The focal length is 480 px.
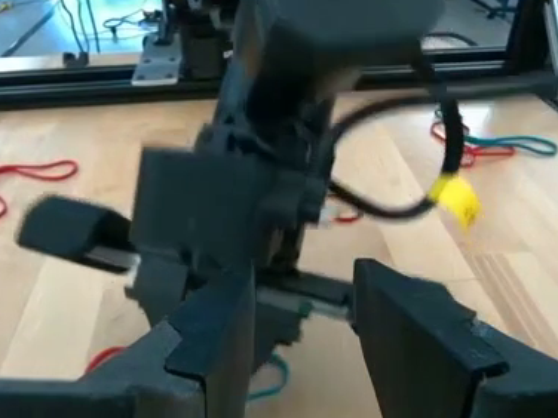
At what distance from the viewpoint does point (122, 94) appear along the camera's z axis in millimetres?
521

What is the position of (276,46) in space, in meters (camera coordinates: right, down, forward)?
(-0.001, -0.051, 0.151)

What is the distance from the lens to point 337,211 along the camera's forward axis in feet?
1.146

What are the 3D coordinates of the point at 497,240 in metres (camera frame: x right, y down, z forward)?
(0.151, 0.022, 0.337)

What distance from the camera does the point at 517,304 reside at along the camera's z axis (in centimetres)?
29.0

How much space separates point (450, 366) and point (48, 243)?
0.596ft

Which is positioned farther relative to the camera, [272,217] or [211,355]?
[272,217]

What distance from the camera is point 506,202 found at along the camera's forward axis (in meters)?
0.373

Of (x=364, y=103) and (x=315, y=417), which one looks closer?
(x=315, y=417)

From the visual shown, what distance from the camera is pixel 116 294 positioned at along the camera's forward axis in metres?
0.297

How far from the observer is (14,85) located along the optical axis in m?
0.542

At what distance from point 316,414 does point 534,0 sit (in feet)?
1.589

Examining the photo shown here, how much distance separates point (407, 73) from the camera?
1.781ft

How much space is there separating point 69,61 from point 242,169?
0.548m

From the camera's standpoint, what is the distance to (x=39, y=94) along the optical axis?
0.513 m

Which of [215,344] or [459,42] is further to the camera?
[459,42]

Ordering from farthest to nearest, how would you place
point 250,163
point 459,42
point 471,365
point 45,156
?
point 459,42 > point 45,156 > point 250,163 > point 471,365

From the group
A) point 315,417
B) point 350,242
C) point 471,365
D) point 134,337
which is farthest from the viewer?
point 350,242

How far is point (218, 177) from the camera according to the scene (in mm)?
154

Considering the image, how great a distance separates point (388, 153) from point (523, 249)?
14.6 cm

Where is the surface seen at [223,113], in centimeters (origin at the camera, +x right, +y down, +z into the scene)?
(-2.6, -4.4, 22.0)

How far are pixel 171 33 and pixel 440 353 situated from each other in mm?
600

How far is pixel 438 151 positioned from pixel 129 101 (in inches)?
12.83
